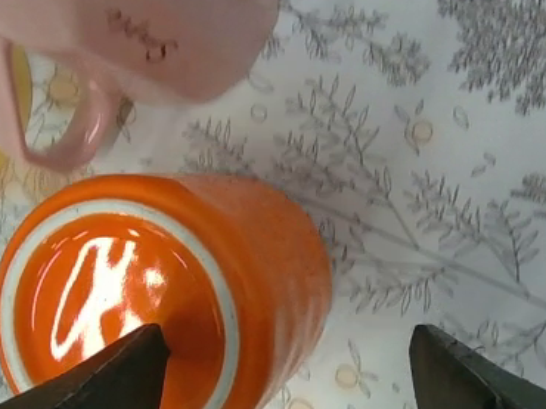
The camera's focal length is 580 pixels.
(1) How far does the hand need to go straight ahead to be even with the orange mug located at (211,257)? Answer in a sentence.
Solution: It's 8 mm.
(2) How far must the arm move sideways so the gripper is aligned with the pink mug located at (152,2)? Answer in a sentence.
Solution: That's 34 mm to the left.
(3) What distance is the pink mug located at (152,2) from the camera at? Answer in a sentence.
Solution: It's about 149 mm away.
